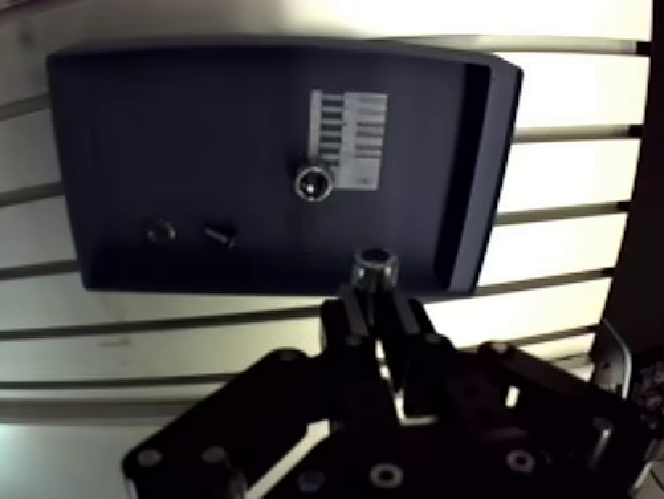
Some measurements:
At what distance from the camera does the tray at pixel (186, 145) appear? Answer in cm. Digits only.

24

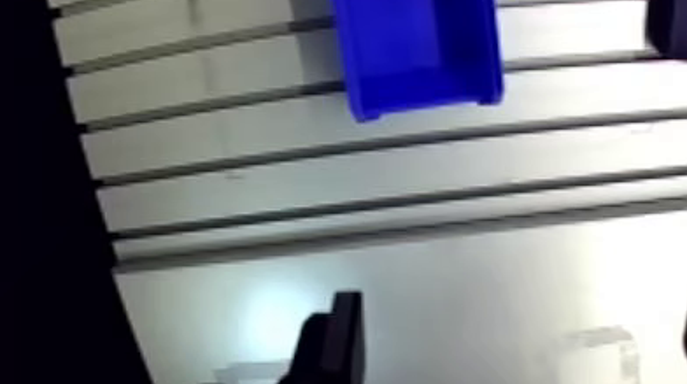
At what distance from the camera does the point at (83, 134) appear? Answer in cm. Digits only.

54

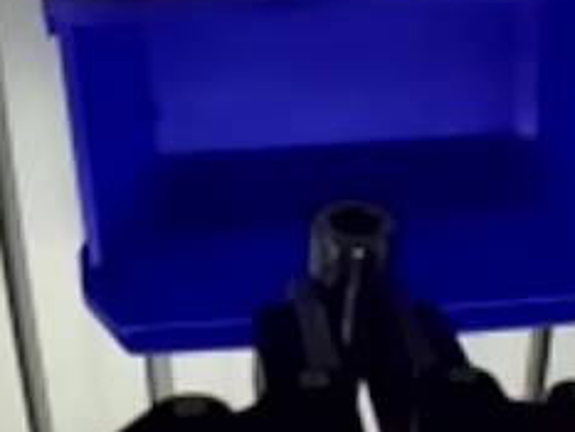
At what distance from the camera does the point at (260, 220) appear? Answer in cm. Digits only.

32

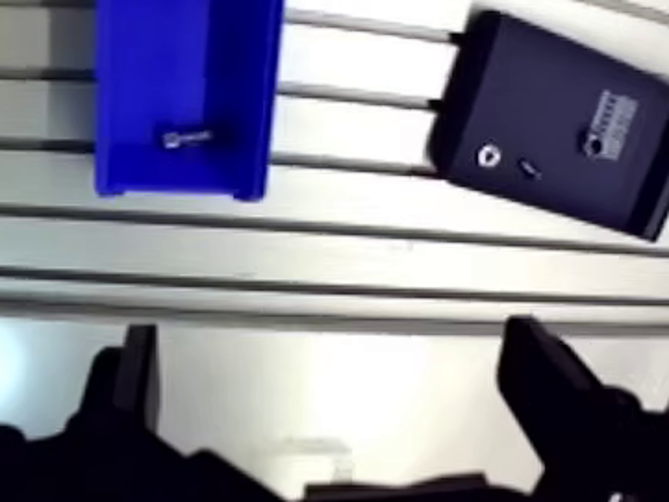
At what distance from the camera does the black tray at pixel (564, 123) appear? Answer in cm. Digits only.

52

